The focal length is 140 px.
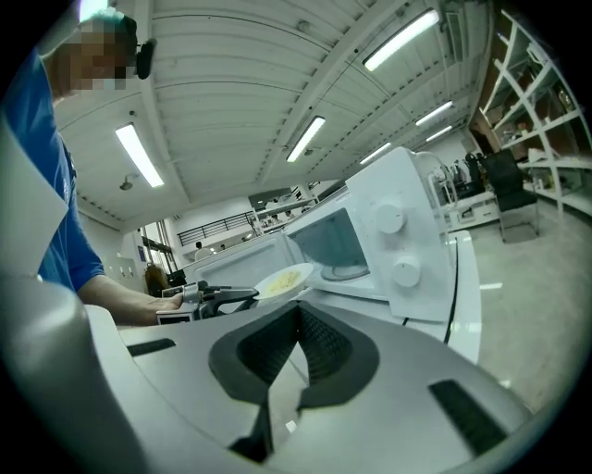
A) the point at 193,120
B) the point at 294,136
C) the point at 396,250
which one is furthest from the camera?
the point at 294,136

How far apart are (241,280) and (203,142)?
2.43 metres

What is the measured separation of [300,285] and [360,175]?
213 mm

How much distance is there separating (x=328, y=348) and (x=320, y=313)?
22mm

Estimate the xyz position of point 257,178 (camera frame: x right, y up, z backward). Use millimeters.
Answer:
(-1088, 1530, -3638)

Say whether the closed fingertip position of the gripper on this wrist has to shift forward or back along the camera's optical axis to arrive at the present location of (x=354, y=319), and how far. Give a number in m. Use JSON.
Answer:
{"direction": "back", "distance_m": 0.034}

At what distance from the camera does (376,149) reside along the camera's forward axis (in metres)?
3.75

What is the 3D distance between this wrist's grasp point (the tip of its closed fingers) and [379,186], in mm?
164

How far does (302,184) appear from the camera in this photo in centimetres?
409.9

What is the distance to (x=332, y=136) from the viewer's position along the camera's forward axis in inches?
113.86

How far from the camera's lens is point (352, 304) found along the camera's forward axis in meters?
0.30

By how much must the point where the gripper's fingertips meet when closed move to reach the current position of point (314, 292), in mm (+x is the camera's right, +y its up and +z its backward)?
(65, -145, -341)

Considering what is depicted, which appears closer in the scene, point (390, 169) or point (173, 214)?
point (390, 169)

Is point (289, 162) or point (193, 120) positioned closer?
point (193, 120)

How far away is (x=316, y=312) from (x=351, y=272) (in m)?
0.31

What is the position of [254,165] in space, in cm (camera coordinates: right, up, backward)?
(-98.4, 159.6, -300.2)

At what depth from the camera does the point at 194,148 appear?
5.721 feet

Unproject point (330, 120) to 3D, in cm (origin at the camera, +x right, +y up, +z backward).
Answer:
(67.9, 226.9, -232.2)

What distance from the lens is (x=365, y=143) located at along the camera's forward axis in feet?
11.21

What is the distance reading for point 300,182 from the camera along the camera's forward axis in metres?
4.10

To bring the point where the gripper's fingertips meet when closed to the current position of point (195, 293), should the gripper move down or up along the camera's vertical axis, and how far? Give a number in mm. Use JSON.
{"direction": "down", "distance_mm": 50}

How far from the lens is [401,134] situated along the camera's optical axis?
9.976ft

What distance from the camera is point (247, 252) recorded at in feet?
1.42

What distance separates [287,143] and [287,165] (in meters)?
0.95

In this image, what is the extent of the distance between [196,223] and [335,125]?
458.1cm

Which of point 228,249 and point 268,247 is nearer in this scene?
point 228,249

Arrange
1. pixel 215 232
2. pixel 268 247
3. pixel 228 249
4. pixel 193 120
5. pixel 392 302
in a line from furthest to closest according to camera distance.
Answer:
pixel 215 232
pixel 193 120
pixel 268 247
pixel 228 249
pixel 392 302
